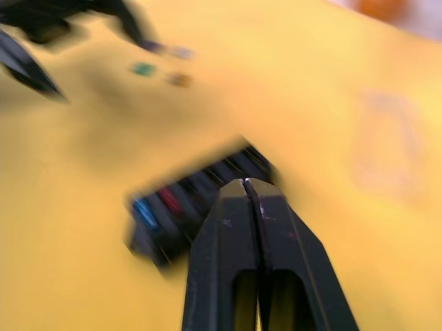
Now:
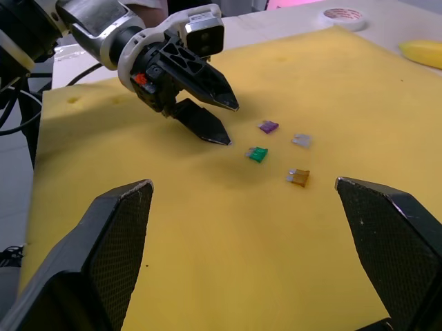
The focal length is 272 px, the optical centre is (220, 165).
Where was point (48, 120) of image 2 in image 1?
out of view
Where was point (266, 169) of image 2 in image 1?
[151, 78]
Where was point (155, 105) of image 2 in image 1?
[31, 35]
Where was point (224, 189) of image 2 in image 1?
[112, 99]
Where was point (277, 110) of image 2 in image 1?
[162, 34]
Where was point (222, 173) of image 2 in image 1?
[110, 87]
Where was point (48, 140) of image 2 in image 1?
out of view
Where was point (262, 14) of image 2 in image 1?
out of view
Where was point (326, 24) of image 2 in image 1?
out of view
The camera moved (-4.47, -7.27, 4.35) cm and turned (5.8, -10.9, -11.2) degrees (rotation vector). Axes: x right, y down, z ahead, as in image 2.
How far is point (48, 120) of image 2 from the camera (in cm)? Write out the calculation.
Match in image 1: out of view, so can't triangulate
Depth ≈ 32.7 cm
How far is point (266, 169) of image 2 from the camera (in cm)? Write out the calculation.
Match in image 1: (151, 78)
Lens distortion: small
Without the rotation = (151, 78) rotated by (-5.8, 10.9, 11.2) degrees = (220, 103)
Parallax in y = 103 - 169 = -66 px
Pixels from centre = 103 - 165 = -62 px
Depth = (focal length * move down - pixels from centre * move ahead) / parallax = (272 * (-7.27) - (-62) * 4.35) / (-66) = (-1977.44 - (-269.7)) / (-66) = -1707.74 / (-66) = 25.9 cm
